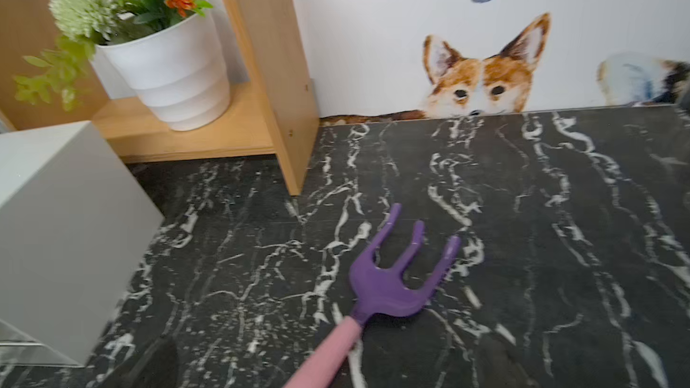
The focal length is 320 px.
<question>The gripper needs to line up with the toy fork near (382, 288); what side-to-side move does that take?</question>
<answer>Right by 4.7 cm.</answer>
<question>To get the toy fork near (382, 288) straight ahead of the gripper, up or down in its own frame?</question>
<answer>Down.</answer>
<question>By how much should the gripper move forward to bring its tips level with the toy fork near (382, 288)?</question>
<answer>14.4 cm.</answer>
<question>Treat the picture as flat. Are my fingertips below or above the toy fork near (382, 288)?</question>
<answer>Below.</answer>
